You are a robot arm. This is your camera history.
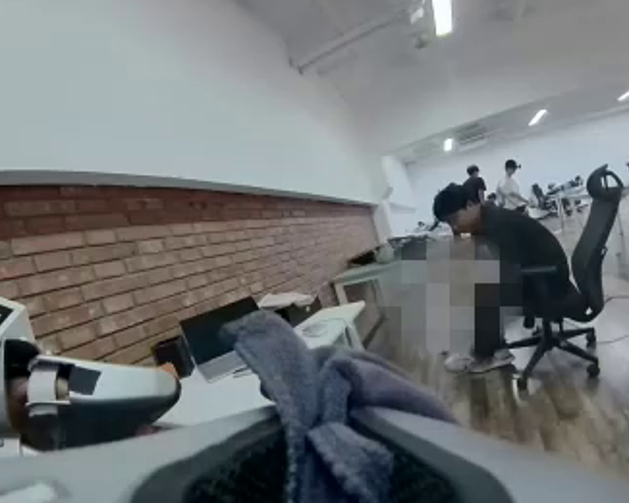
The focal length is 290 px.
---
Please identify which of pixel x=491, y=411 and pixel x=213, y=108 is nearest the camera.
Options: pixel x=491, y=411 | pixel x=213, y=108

pixel x=491, y=411

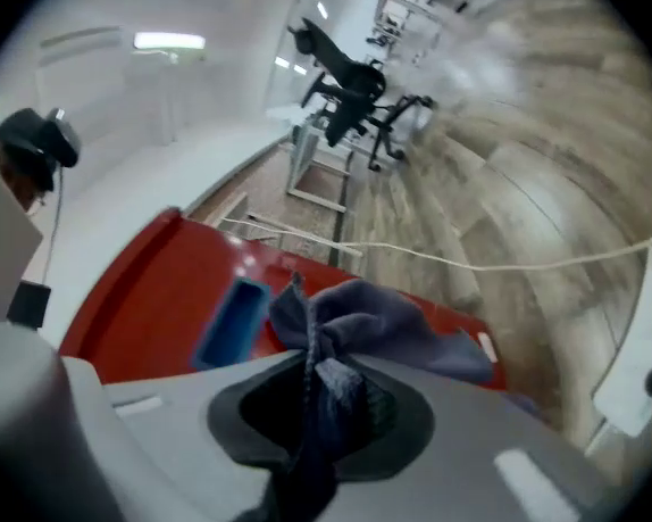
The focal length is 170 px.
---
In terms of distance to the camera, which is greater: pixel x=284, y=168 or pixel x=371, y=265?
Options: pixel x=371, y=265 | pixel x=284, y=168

pixel x=284, y=168

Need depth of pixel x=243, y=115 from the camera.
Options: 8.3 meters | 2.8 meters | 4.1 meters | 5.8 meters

2.8 meters

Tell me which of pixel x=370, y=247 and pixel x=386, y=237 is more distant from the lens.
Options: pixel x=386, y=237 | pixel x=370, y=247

pixel x=370, y=247

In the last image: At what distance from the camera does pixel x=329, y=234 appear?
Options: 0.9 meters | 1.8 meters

1.8 meters

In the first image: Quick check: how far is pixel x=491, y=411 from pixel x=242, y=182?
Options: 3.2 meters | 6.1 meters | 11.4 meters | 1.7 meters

1.7 meters

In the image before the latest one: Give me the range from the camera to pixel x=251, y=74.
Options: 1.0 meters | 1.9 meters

1.9 meters

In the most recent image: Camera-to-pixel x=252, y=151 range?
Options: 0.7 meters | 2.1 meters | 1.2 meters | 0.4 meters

2.1 meters

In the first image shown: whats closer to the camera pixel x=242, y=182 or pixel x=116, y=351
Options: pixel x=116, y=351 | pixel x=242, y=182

pixel x=116, y=351

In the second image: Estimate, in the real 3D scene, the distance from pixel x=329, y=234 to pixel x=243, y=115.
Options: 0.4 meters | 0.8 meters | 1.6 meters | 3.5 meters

3.5 meters

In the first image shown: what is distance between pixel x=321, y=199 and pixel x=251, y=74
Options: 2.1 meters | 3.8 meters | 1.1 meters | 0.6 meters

1.1 meters

